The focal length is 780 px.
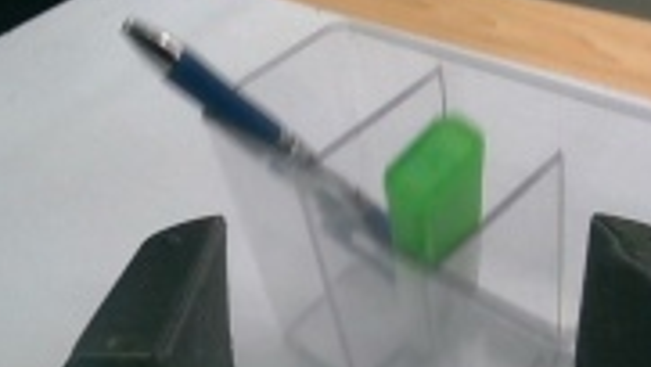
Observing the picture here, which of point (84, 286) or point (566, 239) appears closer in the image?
point (566, 239)

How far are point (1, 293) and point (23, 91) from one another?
0.186 metres

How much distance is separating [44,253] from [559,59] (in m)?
0.292

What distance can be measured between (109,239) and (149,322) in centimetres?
29.4

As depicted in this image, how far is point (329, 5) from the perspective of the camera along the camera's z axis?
54.8 cm

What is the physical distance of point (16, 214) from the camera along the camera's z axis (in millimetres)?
389

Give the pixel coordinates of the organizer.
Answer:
(476, 289)

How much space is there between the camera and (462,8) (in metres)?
0.511

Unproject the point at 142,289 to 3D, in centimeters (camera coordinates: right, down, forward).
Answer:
(-2.0, 1.1, 8.3)

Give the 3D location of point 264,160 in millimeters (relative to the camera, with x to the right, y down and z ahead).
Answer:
(-17, -6, 214)

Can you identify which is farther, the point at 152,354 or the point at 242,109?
the point at 242,109

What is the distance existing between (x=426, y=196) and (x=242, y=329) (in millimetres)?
147

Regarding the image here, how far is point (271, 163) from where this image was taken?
210mm

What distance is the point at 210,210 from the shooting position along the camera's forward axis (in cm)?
36.0

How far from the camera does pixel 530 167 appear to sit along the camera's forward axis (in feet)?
0.757

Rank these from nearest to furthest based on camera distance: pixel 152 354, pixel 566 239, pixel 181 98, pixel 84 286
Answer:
pixel 152 354 → pixel 566 239 → pixel 84 286 → pixel 181 98

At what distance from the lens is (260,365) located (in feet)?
0.925

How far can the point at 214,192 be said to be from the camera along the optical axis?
1.220 feet
